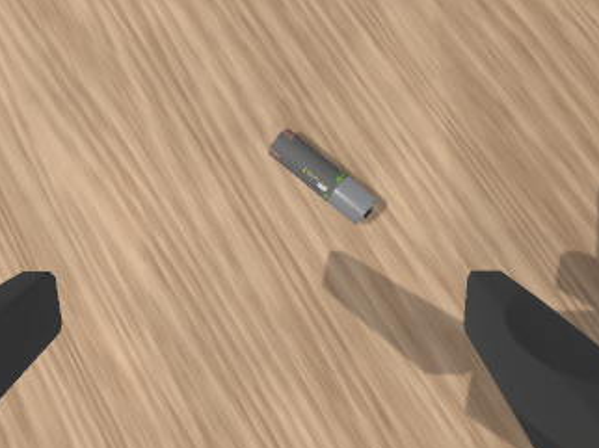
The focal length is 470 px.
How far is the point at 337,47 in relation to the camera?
20.9cm

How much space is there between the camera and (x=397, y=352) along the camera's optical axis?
0.668ft

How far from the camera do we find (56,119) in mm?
227

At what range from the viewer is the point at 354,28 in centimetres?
20.8

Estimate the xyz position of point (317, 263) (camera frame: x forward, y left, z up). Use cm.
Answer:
(20.9, -0.8, -1.7)

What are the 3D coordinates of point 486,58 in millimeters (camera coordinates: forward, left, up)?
(200, -82, 73)

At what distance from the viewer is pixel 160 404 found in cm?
21.7

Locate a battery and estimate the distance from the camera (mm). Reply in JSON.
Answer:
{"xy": [322, 175], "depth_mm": 195}

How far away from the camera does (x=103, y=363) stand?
0.726 feet

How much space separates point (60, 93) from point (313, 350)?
0.17 metres

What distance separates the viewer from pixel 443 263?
0.20 meters

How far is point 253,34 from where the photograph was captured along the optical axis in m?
0.21
